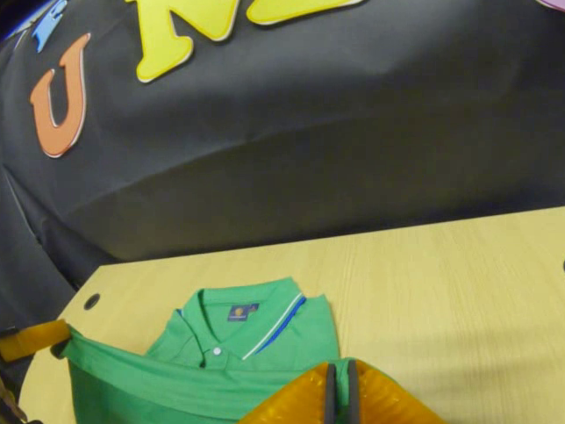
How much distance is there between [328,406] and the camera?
0.083 m

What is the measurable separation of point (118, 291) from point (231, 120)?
0.438 meters

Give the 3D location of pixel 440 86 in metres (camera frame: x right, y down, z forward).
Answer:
(0.167, -0.170, 0.255)

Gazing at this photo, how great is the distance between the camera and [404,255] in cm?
31.1

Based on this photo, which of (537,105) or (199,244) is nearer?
(537,105)

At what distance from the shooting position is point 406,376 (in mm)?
178

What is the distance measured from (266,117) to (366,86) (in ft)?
0.413

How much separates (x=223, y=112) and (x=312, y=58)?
136 millimetres

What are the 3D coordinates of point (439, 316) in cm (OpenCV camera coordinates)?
(14.5, 11.0, 21.6)

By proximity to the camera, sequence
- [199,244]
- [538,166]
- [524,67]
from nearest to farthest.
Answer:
1. [524,67]
2. [538,166]
3. [199,244]

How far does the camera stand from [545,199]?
0.282 m

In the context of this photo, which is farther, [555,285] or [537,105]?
[537,105]

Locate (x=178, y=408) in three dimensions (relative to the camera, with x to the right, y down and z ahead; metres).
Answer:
(-0.112, 0.198, 0.190)

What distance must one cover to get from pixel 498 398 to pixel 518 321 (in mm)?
88

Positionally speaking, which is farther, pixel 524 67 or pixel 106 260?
pixel 106 260

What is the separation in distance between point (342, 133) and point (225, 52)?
20.0 cm

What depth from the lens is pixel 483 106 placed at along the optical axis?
0.250m

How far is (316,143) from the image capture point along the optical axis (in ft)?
1.106

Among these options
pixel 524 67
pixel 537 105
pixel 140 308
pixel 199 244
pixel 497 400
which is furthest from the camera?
pixel 199 244

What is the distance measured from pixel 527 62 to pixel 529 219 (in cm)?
24.5

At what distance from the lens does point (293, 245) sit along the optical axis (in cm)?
41.4

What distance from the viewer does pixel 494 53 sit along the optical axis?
206 millimetres

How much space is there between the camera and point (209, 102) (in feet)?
1.131
